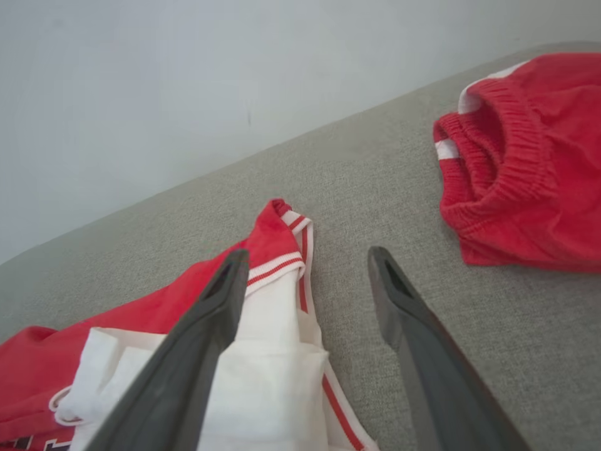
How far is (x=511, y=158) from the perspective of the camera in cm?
11.6

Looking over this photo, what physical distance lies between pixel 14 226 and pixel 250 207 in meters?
0.623

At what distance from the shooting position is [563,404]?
0.102 meters

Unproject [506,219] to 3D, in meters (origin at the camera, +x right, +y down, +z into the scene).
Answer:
(0.088, -0.002, 0.125)

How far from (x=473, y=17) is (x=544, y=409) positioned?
1.513 ft

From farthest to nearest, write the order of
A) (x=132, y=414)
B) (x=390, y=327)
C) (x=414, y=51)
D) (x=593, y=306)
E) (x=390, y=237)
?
(x=414, y=51), (x=390, y=237), (x=593, y=306), (x=390, y=327), (x=132, y=414)

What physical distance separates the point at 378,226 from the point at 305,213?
0.059 meters

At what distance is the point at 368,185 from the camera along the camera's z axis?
22.0 centimetres

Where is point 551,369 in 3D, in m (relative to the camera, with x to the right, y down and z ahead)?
(0.096, 0.056, 0.110)

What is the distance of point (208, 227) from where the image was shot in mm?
265

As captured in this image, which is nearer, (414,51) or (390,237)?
(390,237)

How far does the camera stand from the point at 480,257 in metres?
0.145

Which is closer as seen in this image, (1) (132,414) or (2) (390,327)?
(1) (132,414)

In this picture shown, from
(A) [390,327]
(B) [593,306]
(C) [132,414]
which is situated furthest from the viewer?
(B) [593,306]

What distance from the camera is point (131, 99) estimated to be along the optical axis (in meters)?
0.458

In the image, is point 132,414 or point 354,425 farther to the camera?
point 354,425

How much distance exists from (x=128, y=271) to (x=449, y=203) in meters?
0.253

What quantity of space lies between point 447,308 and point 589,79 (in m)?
0.138

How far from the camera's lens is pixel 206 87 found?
0.449 m

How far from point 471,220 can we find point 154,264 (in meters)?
0.235

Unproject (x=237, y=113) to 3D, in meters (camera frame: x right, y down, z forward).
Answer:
(-0.095, -0.170, 0.471)

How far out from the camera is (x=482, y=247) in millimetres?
139

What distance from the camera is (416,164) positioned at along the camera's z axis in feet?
0.710
